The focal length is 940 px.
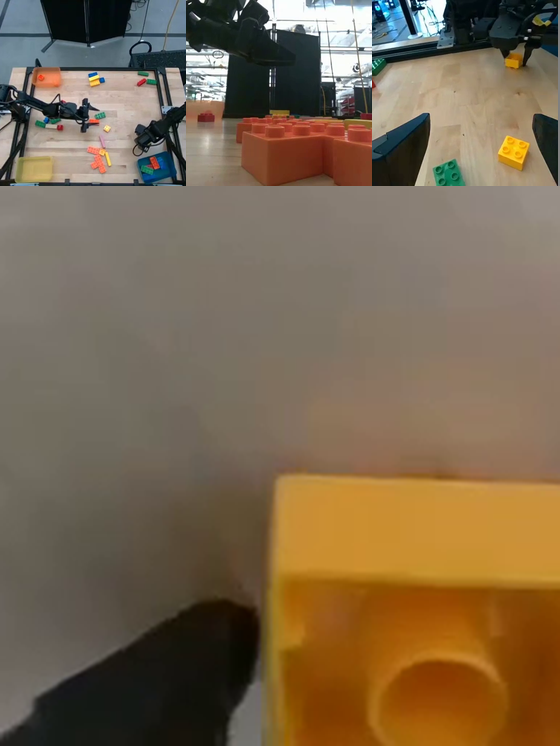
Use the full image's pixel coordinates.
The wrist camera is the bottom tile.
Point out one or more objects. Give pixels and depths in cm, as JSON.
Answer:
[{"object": "small yellow square block", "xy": [451, 660], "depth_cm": 7.6}]

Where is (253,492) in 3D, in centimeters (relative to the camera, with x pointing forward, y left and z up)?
(9.4, 0.3, -0.3)

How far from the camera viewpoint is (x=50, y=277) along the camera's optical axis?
8.6 cm

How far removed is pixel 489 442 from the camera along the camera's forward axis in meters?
0.092

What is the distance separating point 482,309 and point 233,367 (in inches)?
0.94

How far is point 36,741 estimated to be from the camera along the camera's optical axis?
0.068 meters

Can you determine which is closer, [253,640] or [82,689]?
[82,689]

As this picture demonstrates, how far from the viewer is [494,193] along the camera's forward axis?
0.083m

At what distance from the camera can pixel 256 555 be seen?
97 mm

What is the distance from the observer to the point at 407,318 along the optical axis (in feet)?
0.286

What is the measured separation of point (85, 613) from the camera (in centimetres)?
9.9

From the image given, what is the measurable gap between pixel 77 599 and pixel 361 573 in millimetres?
37

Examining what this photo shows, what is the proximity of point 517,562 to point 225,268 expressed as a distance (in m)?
0.037

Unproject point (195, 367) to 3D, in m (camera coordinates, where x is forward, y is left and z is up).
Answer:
(0.089, 0.008, 0.009)

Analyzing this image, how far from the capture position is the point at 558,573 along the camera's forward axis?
0.075m

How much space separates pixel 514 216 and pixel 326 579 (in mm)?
37
